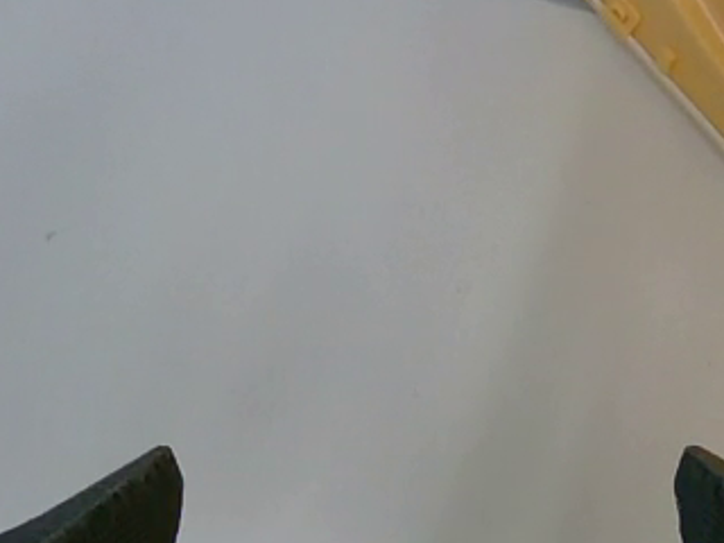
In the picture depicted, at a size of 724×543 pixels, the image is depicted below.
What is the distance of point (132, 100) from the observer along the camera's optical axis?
1.501 ft

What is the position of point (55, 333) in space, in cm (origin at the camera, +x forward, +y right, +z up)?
(40.5, -13.6, -2.9)

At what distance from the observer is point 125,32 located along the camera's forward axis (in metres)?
0.48

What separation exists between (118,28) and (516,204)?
23.0 centimetres

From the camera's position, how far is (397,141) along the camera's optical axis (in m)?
0.43

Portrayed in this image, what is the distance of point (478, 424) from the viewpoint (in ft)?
1.19

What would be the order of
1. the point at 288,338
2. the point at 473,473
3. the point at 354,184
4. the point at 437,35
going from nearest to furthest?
1. the point at 473,473
2. the point at 288,338
3. the point at 354,184
4. the point at 437,35

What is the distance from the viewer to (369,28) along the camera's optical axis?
46.1cm

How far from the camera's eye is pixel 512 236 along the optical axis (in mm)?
399

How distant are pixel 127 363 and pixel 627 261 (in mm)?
225

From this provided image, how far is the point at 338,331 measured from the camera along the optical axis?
389 mm

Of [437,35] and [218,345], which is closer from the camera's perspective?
[218,345]

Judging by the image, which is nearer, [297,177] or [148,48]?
[297,177]

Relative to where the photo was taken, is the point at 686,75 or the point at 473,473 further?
the point at 686,75

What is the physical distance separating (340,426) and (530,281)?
10.5cm

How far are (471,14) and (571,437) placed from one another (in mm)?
225

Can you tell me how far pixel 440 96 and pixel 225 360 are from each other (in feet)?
0.54

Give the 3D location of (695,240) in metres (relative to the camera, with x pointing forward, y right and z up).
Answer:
(0.387, 0.149, 0.014)

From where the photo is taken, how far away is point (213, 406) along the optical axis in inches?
14.99

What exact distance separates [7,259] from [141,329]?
0.254 ft

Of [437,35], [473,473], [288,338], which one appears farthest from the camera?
[437,35]

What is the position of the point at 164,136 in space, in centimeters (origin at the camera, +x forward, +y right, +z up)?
(44.6, -9.5, 6.4)

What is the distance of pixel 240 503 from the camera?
360 mm
